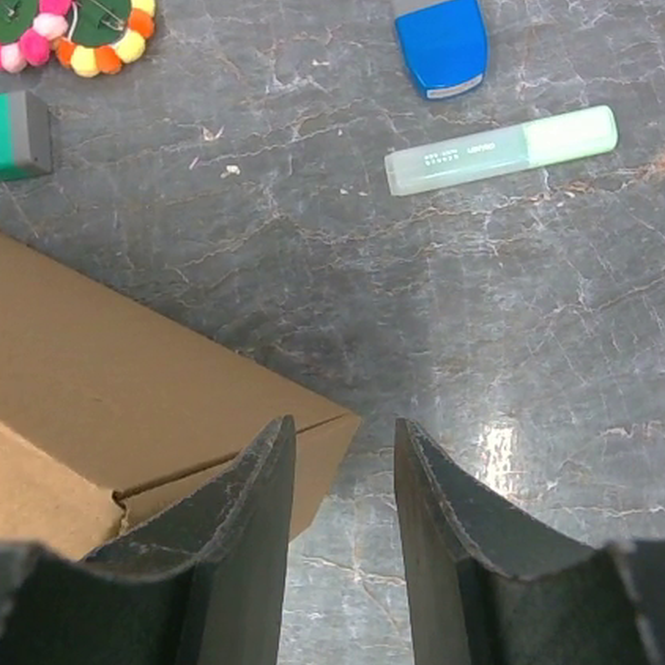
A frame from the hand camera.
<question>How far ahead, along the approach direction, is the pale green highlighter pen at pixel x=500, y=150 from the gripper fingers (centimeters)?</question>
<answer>19.7 centimeters.</answer>
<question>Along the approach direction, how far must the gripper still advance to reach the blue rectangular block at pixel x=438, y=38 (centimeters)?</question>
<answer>24.1 centimeters.</answer>
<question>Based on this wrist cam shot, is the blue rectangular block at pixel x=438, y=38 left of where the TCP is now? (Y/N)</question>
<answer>N.</answer>
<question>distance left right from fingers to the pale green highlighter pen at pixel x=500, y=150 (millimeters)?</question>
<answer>79 millimeters right.</answer>
